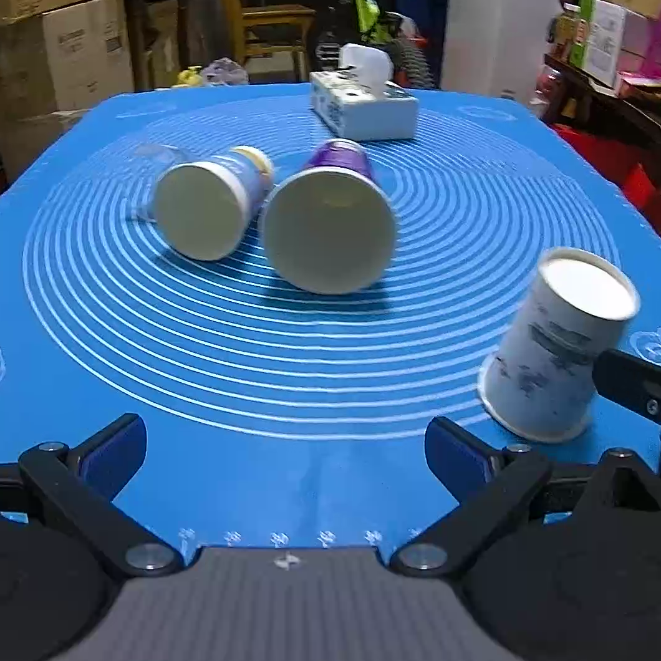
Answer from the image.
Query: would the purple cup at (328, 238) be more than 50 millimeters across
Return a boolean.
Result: true
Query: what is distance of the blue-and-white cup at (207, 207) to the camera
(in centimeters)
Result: It's 29.5 centimeters away.
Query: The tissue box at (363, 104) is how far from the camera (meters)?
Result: About 0.453 meters.
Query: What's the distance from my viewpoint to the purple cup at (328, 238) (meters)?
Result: I'd say 0.269 meters.
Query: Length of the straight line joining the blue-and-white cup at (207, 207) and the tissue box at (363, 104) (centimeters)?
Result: Just about 25.4 centimeters.
